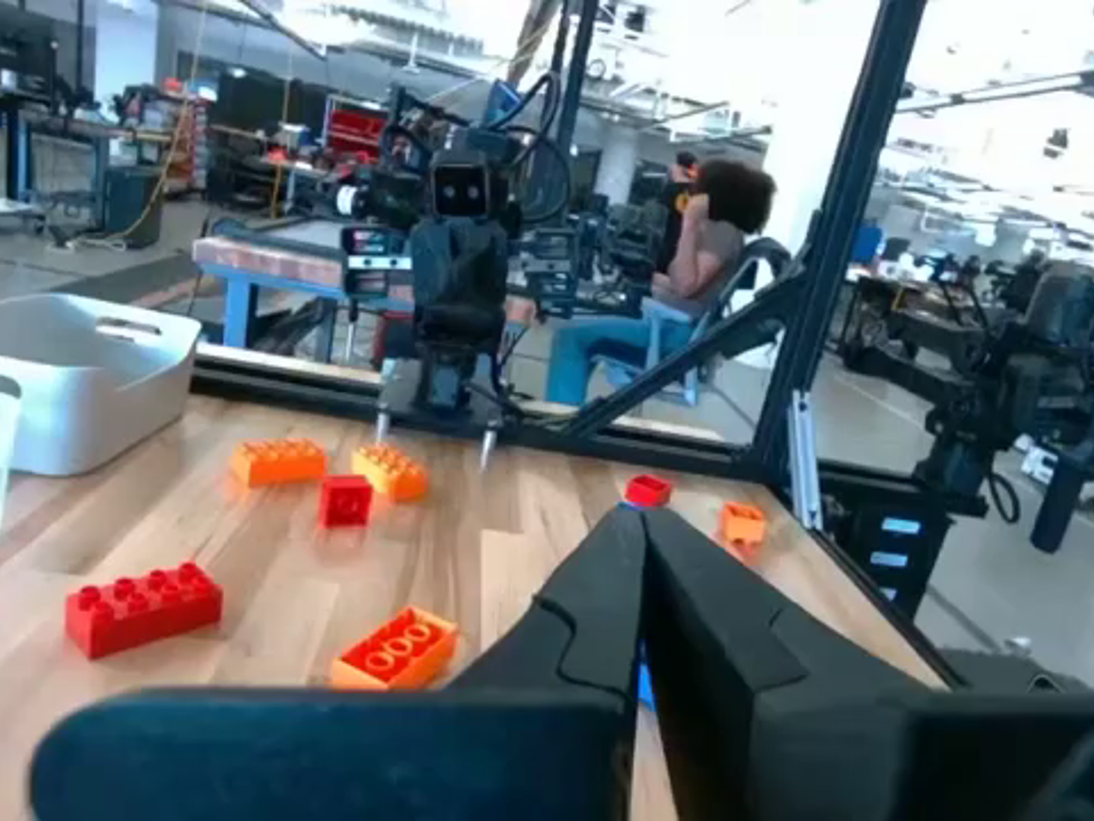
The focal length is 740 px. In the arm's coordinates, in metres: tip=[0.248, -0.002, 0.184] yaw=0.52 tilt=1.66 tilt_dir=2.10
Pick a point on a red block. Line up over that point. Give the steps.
Red block: at (126, 614)
Going straight down, the gripper lands: below the picture
Error right in the picture ≈ -0.202 m
Error up in the picture ≈ 0.223 m
Picture right, in the arm's axes = (cos(yaw), sin(yaw)) = (cos(0.52), sin(0.52)) = (0.868, 0.497)
Picture up, in the arm's axes = (-sin(yaw), cos(yaw)) = (-0.497, 0.868)
Move = error right * picture right + error up * picture up = -0.202 * (0.868, 0.497) + 0.223 * (-0.497, 0.868) = (-0.286, 0.093) m
New position = tip + move = (0.248, -0.002) + (-0.286, 0.093) = (-0.038, 0.091) m
Length of the move = sqrt((-0.286)^2 + 0.093^2) = 0.301 m
Lined up to begin with (within 0.02 m)? 0.301 >= 0.02, so no
